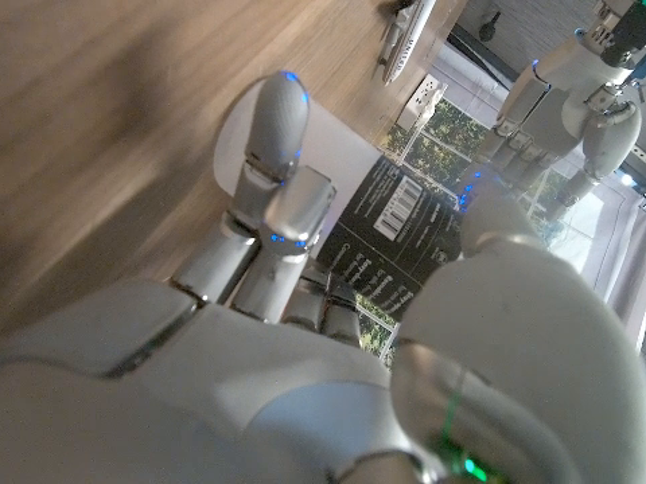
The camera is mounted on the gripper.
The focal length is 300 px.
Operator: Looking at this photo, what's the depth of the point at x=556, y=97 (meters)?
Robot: 0.298 m.
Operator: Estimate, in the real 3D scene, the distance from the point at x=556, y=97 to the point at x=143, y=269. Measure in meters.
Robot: 0.390 m.
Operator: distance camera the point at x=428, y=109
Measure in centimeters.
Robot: 83.0 cm.
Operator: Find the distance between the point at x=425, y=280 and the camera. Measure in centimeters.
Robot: 12.2 cm.
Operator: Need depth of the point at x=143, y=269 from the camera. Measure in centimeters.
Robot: 14.9 cm.
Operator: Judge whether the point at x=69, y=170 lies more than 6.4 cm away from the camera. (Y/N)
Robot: Y.
